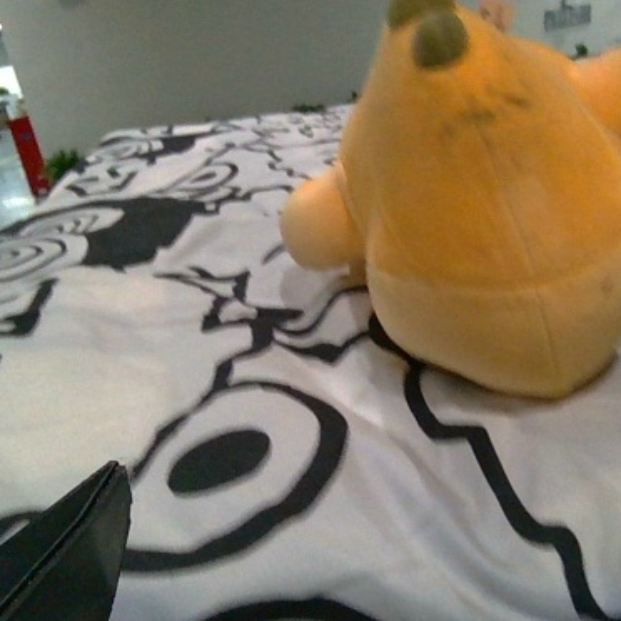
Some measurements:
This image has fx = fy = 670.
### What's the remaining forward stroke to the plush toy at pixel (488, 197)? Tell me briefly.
About 10.5 cm, forward only.

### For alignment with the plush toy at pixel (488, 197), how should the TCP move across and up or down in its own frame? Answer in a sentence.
You'd go 3.2 cm right and 1.1 cm up.

